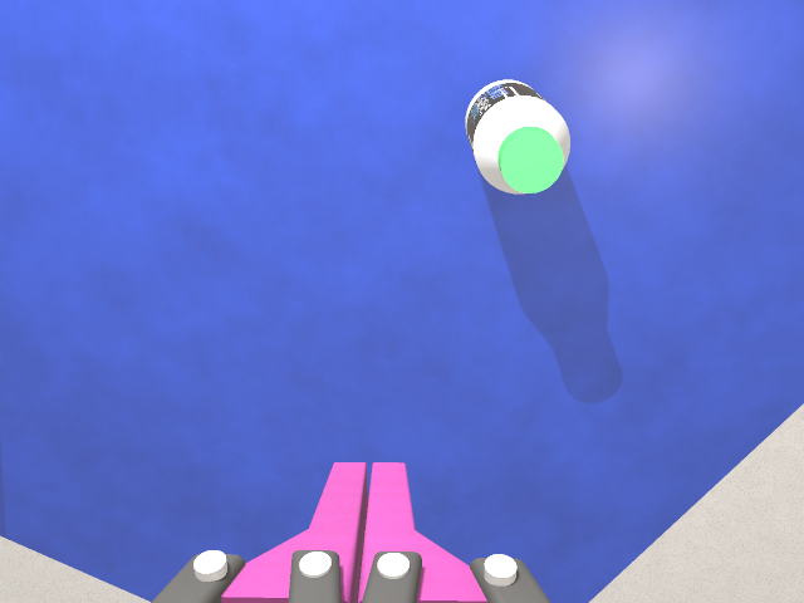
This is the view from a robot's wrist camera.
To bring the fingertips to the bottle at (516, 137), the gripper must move 0.05 m to the right, 0.03 m up and 0.23 m forward.
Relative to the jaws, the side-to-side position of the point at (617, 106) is 0.13 m to the right.
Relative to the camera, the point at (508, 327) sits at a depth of 0.49 m.
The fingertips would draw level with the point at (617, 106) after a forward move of 0.34 m.
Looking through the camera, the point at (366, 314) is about 0.48 m away.
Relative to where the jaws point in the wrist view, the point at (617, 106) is 0.03 m up.
